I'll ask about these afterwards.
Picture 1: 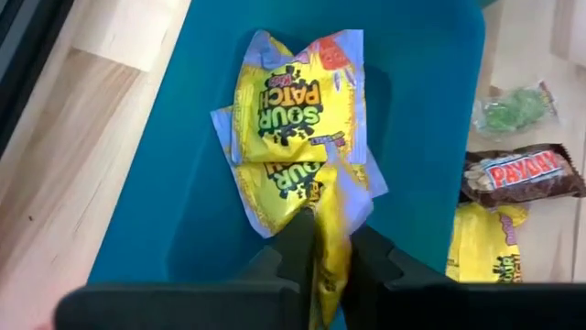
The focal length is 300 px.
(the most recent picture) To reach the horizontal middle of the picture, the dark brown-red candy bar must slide left.
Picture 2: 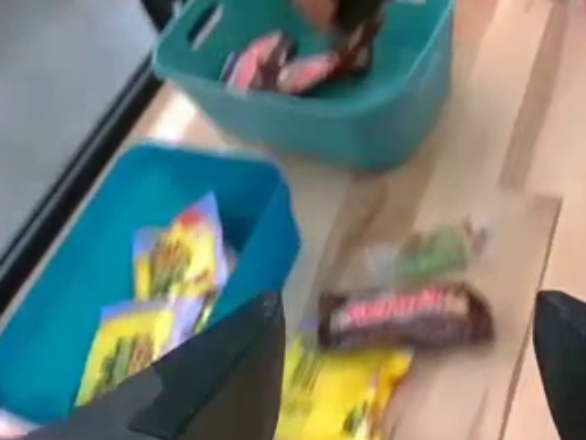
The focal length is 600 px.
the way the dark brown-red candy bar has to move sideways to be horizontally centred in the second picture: left.
